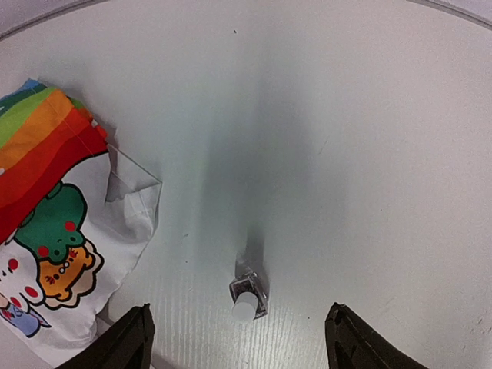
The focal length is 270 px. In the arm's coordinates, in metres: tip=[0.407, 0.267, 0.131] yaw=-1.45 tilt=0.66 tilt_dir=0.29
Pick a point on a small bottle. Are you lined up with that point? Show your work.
Small bottle: pixel (248, 294)
Spot straight below the gripper: (263, 271)
Offset right in the image ≈ -0.010 m
Offset up in the image ≈ -0.012 m
Image right, in the arm's axes = (cos(yaw), sin(yaw)) = (cos(-1.45), sin(-1.45)) = (0.121, -0.993)
Image up, in the arm's axes = (-sin(yaw), cos(yaw)) = (0.993, 0.121)
Move = offset right × image right + offset up × image up = -0.010 × (0.121, -0.993) + (-0.012) × (0.993, 0.121) = (-0.013, 0.008) m
Goal = tip + move = (0.407, 0.267) + (-0.013, 0.008) = (0.394, 0.275) m
Length of the move = √((-0.013)² + 0.008²) = 0.015 m
Lined up (within 0.02 m)? 0.015 < 0.02, so yes
